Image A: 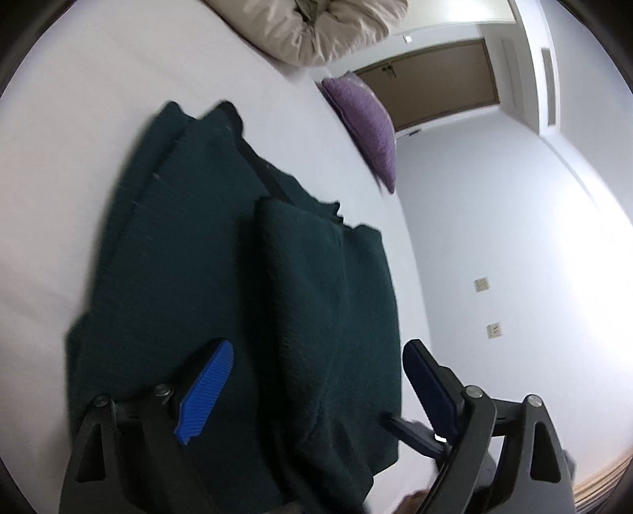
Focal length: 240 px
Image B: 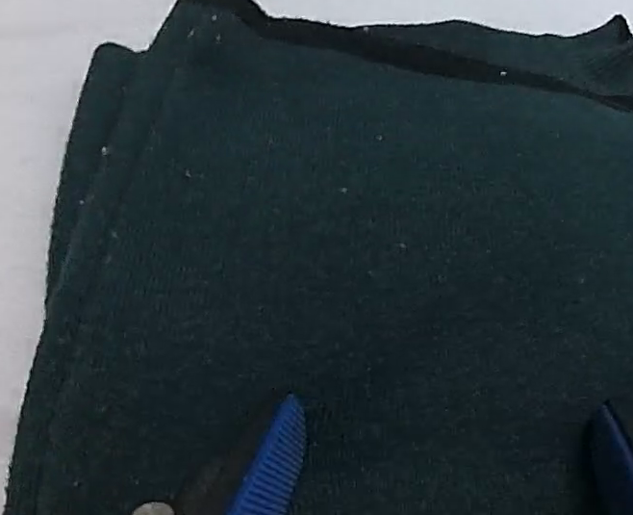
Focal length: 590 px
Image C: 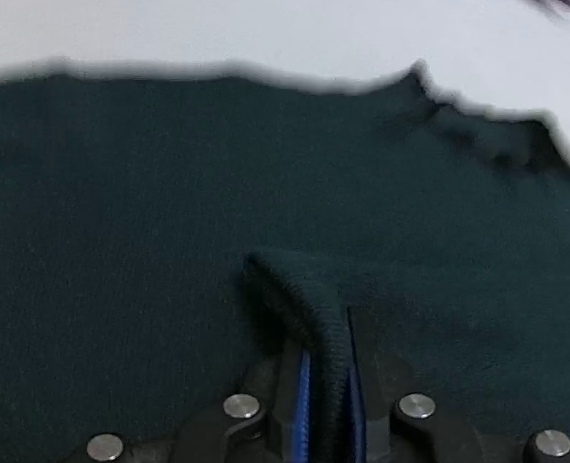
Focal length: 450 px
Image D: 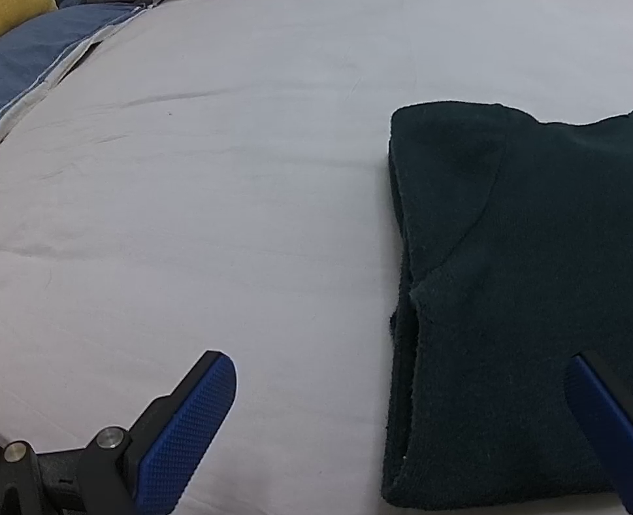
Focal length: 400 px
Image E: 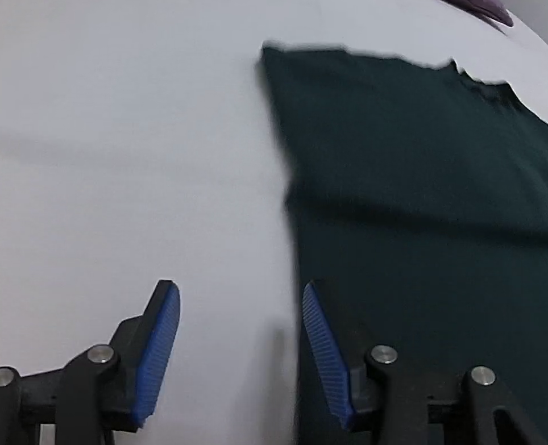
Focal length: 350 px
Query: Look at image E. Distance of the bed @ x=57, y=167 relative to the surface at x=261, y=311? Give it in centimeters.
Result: 12.9 cm
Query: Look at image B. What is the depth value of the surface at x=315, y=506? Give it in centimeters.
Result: 10.3 cm
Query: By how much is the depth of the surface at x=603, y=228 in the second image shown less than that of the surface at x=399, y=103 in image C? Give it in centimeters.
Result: 4.8 cm
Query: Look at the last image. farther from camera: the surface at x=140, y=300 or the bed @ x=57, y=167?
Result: the bed @ x=57, y=167
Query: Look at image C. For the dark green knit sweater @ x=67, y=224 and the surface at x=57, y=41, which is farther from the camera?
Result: the surface at x=57, y=41
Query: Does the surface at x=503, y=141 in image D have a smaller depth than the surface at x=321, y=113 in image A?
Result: yes
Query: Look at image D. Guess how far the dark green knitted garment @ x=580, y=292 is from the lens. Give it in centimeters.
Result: 15.2 cm
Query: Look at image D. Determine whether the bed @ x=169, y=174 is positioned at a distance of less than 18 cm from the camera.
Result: no
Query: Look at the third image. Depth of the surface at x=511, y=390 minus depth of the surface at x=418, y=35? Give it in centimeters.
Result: -15.5 cm
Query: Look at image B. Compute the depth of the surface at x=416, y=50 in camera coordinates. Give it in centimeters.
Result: 19.7 cm
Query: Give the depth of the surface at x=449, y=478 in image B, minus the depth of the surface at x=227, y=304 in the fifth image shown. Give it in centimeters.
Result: -3.7 cm
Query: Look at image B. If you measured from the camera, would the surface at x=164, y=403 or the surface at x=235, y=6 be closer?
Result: the surface at x=164, y=403
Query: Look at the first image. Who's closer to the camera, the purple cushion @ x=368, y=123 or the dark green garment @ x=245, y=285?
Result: the dark green garment
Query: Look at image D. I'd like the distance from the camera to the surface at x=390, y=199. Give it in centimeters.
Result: 25.0 cm
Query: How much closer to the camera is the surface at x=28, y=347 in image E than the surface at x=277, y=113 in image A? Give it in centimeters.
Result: 14.5 cm
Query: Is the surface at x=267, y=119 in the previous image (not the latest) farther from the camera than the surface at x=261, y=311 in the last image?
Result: yes
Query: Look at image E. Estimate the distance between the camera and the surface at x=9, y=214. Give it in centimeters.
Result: 13.6 cm
